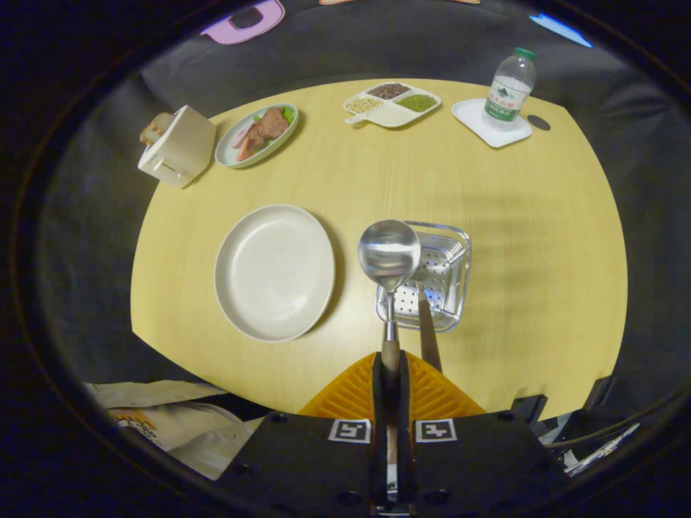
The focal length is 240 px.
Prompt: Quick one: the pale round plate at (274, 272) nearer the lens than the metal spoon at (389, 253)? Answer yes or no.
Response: no

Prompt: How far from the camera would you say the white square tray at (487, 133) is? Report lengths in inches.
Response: The camera is 12.0 inches from the white square tray at (487, 133).

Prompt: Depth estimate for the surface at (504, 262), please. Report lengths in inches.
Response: 10.7 inches.

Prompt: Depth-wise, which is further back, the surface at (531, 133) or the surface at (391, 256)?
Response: The surface at (531, 133) lies farther out.

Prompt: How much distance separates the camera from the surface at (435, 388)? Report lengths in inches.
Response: Roughly 3.5 inches from the viewpoint.

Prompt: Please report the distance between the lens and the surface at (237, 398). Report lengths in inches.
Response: Roughly 13.9 inches.

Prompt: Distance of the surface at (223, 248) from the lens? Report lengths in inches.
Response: Depth: 14.1 inches.

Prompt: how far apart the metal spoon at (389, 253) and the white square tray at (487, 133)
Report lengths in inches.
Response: approx 13.9 inches

